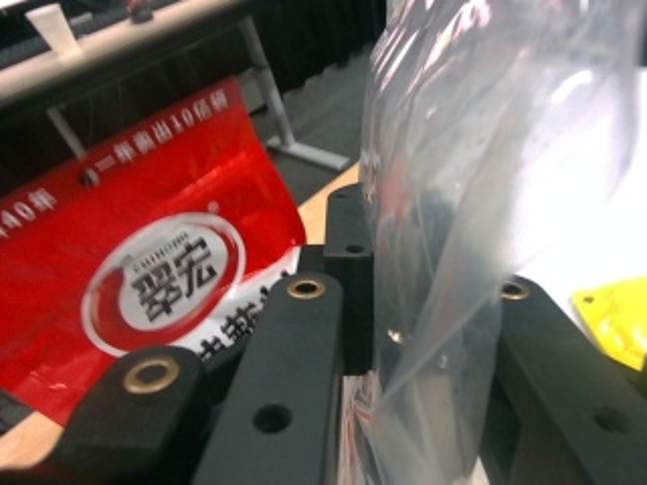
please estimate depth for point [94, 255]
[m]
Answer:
approximately 0.203 m
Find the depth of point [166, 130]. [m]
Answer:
approximately 0.202 m
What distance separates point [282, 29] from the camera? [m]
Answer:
approximately 2.407 m
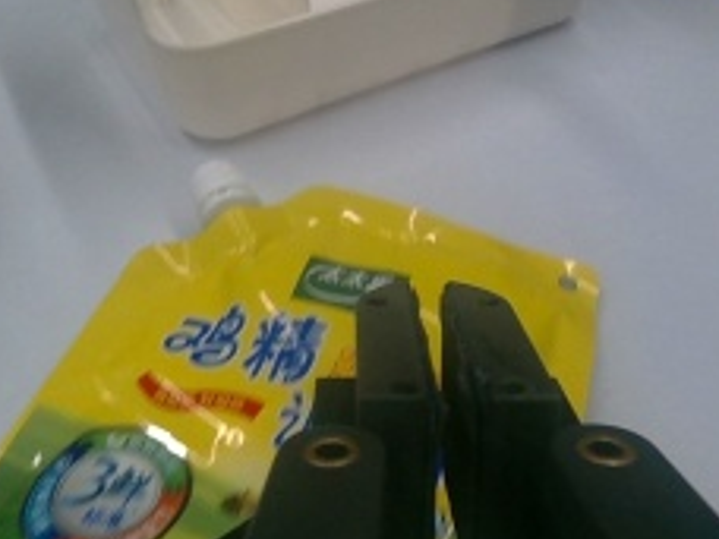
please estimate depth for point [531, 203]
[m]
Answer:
approximately 0.263 m
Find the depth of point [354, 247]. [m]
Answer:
approximately 0.219 m
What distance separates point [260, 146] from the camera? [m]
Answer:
approximately 0.284 m
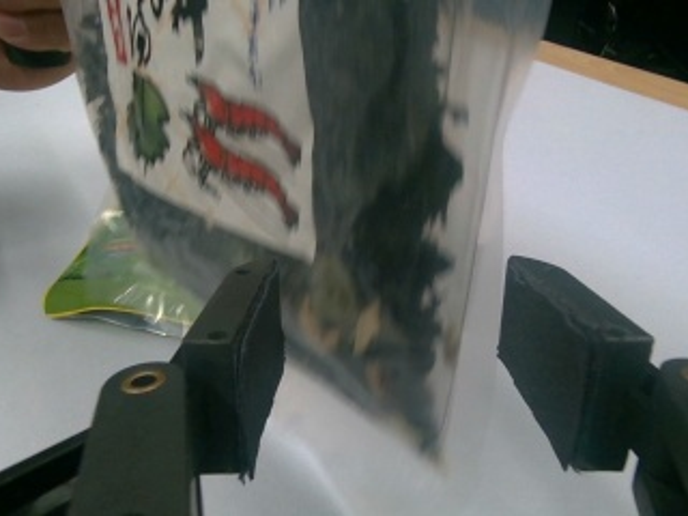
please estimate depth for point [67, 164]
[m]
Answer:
approximately 0.367 m
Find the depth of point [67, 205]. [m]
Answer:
approximately 0.327 m
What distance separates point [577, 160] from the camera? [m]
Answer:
approximately 0.319 m
